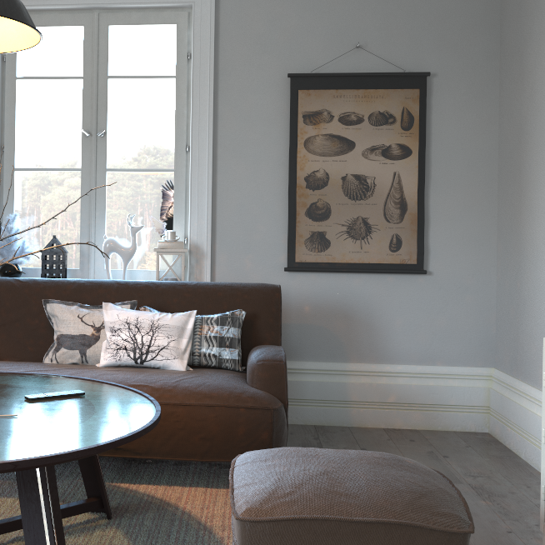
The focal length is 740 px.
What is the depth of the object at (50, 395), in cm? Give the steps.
Edges: (24, 399), (84, 392)
Real size ≈ 20.6 cm
Size in the image = sqrt((84 - 24)^2 + (399 - 392)^2) = 60 px
Depth = focal length * real size / size in the image = 740 * 20.6 / 60 = 254.1 cm
